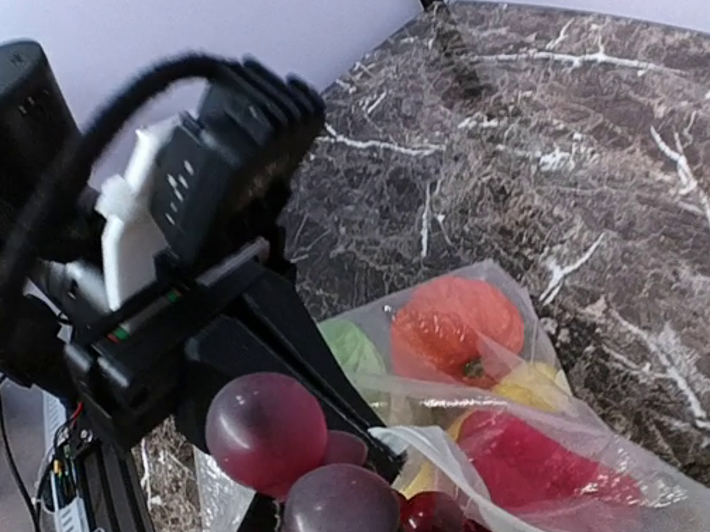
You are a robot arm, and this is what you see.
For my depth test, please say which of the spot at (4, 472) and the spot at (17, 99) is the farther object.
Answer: The spot at (4, 472).
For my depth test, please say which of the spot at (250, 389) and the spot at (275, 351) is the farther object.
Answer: The spot at (275, 351).
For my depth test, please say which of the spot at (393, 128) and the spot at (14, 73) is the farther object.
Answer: The spot at (393, 128).
